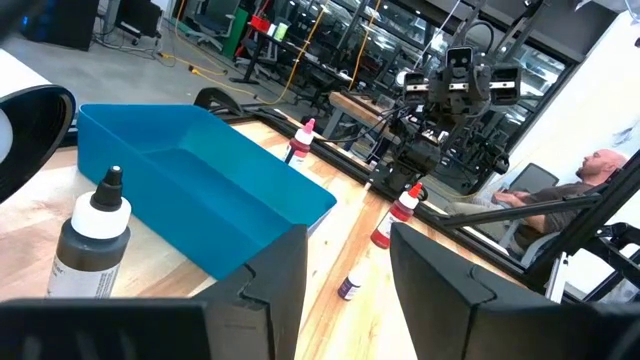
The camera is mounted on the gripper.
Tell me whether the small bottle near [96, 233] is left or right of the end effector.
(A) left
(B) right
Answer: (A) left
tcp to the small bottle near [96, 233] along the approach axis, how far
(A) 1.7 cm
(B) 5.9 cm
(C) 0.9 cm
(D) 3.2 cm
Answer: (B) 5.9 cm
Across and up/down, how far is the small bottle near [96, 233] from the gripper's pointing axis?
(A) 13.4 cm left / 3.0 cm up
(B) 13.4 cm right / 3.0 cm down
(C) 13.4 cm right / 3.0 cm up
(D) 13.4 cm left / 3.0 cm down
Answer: (D) 13.4 cm left / 3.0 cm down
